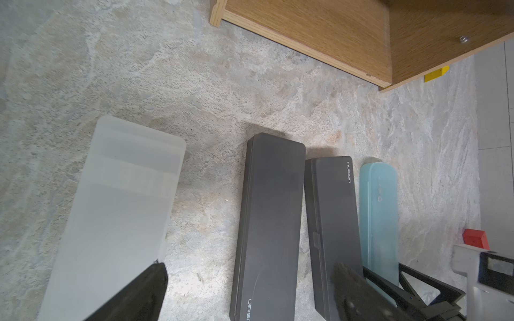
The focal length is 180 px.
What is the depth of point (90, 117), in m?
0.153
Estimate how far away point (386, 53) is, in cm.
29.6
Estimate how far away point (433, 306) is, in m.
0.201
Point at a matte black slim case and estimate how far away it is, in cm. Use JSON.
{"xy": [268, 237], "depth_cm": 18.8}
